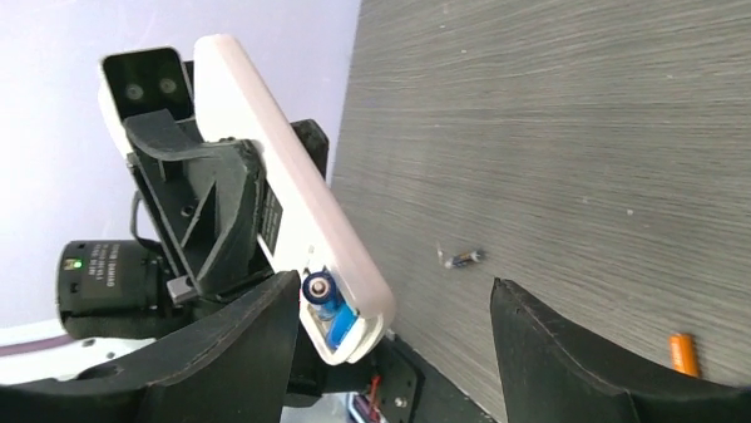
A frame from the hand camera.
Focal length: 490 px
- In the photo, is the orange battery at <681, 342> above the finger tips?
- No.
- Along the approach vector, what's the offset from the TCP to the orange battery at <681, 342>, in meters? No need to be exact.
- About 0.03 meters.
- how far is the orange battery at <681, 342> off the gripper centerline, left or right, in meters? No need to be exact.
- 0.14 meters right.
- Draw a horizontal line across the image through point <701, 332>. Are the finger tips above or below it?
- Above.
